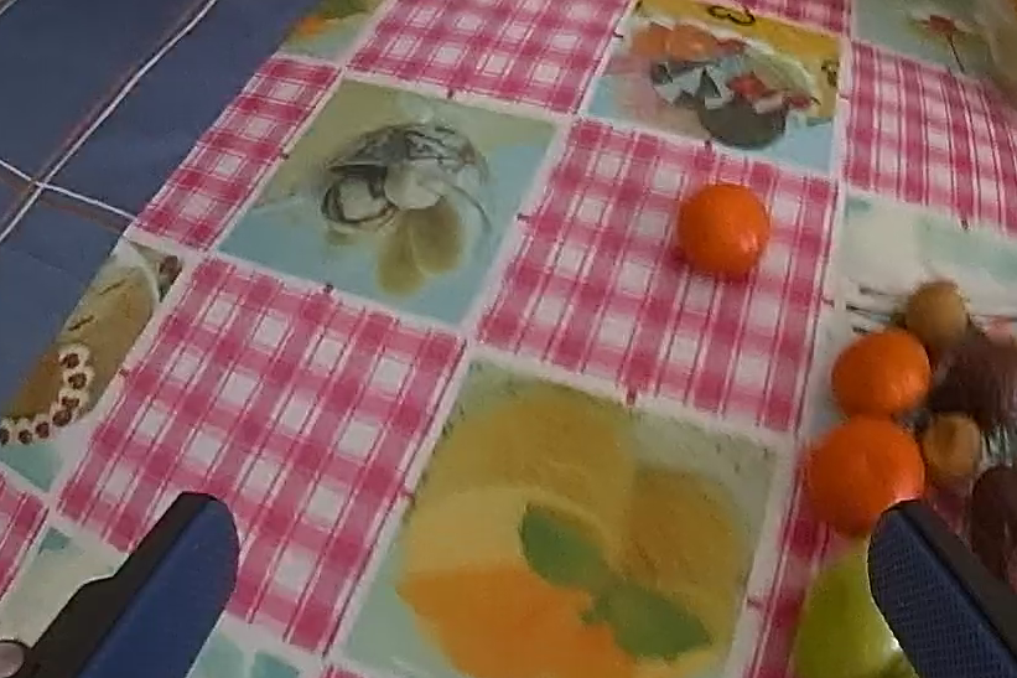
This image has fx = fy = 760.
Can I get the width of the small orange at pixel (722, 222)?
0.035 m
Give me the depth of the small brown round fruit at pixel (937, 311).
0.261 m
